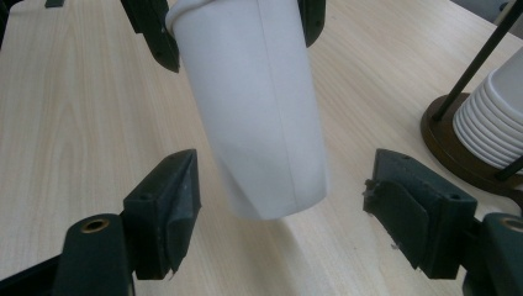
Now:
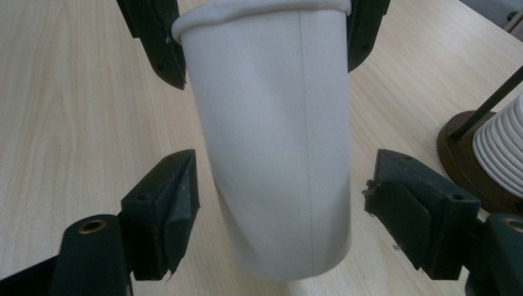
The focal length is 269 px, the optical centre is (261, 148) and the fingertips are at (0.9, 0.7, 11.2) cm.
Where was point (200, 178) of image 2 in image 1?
[201, 178]
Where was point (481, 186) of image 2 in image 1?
[462, 161]
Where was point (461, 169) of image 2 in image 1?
[443, 147]
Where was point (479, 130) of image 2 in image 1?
[457, 110]
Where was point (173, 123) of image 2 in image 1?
[174, 126]
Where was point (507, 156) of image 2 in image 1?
[484, 131]
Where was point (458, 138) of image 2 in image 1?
[438, 119]
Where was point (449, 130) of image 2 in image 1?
[430, 112]
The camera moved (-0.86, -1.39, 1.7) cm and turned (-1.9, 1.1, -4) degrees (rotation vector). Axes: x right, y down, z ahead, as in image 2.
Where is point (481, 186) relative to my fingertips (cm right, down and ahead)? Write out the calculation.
Same point in image 1: (462, 161)
Lens distortion: small
With the camera's turn undone = (462, 161) rotated by (1.9, -1.1, 4) degrees = (453, 166)
Shift in x = 453 - 481 = -28 px
Pixels from centre = 453 - 261 = 192 px
Depth = (focal length * move right - pixels from centre * move ahead) / shift = (269 * (-0.86) - 192 * 1.7) / (-28) = (-231.34 - 326.4) / (-28) = -557.74 / (-28) = 19.9 cm
Right of the camera ≈ 16.5 cm
Down from the camera ≈ 2.9 cm
Offset = (right, down, depth) - fingertips = (16.5, 2.9, 19.9) - (0.9, 0.7, 11.2) = (15.6, 2.2, 8.7) cm
Is that point where the fingertips would close? no
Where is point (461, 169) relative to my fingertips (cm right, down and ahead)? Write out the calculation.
Same point in image 1: (443, 147)
Lens distortion: small
With the camera's turn undone = (443, 147) rotated by (1.9, -1.1, 4) degrees = (435, 151)
Shift in x = 435 - 461 = -26 px
Pixels from centre = 435 - 261 = 174 px
Depth = (focal length * move right - pixels from centre * move ahead) / shift = (269 * (-0.86) - 174 * 1.7) / (-26) = (-231.34 - 295.8) / (-26) = -527.14 / (-26) = 20.3 cm
Right of the camera ≈ 15.3 cm
Down from the camera ≈ 1.6 cm
Offset = (right, down, depth) - fingertips = (15.3, 1.6, 20.3) - (0.9, 0.7, 11.2) = (14.4, 0.9, 9.1) cm
Is that point where the fingertips would close? no
